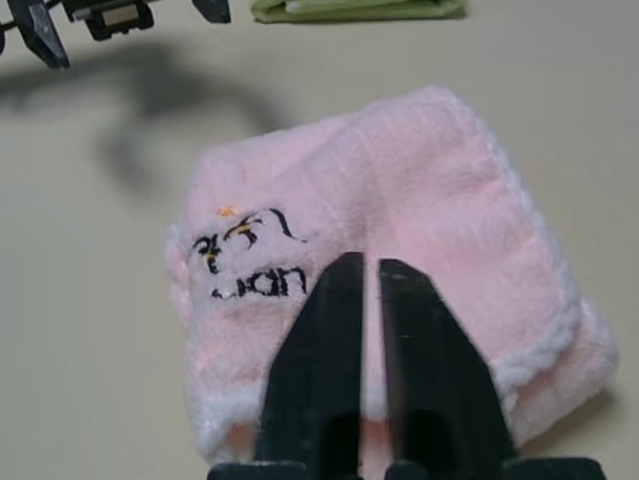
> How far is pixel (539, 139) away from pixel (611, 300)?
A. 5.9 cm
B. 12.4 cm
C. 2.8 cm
B
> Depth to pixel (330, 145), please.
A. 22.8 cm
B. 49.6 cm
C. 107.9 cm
A
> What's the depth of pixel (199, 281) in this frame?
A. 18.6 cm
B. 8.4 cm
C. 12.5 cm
A
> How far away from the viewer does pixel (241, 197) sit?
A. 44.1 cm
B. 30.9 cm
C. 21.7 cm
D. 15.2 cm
C
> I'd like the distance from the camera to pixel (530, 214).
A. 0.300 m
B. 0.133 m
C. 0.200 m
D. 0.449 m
C
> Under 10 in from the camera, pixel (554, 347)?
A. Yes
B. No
A
